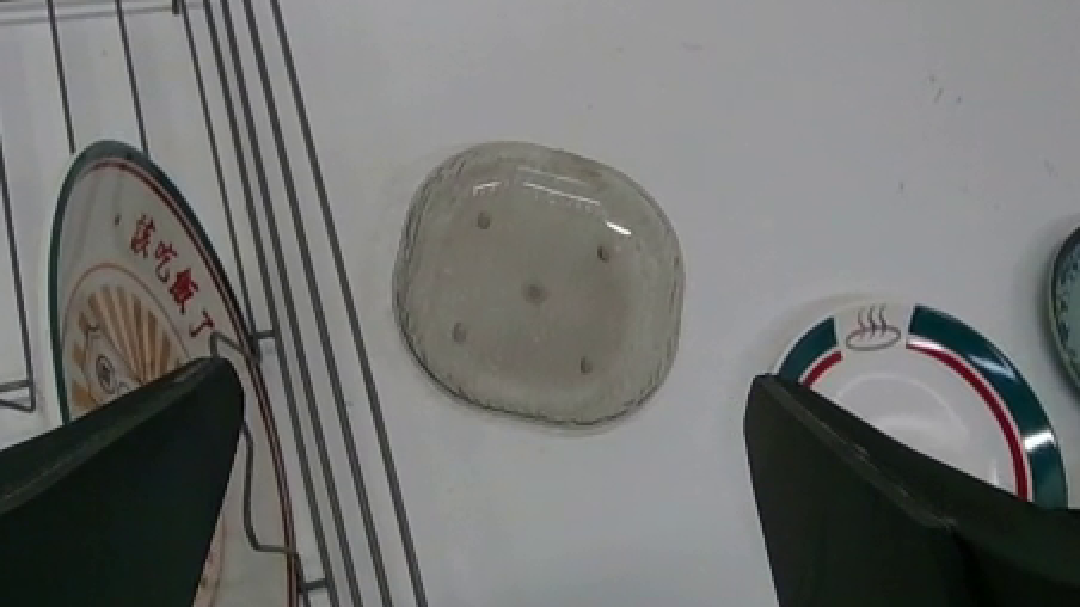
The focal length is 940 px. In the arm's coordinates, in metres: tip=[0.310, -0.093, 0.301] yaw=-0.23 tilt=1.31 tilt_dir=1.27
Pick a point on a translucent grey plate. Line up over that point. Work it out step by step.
Translucent grey plate: pixel (538, 273)
Where the gripper would land: (343, 580)
Offset right in the picture ~ 0.085 m
Offset up in the picture ~ 0.152 m
Picture right, in the arm's axes = (cos(yaw), sin(yaw)) = (cos(-0.23), sin(-0.23)) = (0.974, -0.228)
Picture up, in the arm's axes = (-sin(yaw), cos(yaw)) = (0.228, 0.974)
Move = offset right * picture right + offset up * picture up = 0.085 * (0.974, -0.228) + 0.152 * (0.228, 0.974) = (0.117, 0.129) m
Target = tip + move = (0.310, -0.093) + (0.117, 0.129) = (0.427, 0.036) m
Length of the move = sqrt(0.117**2 + 0.129**2) = 0.174 m
Already lined up (within 0.02 m)? 0.174 >= 0.02, so no
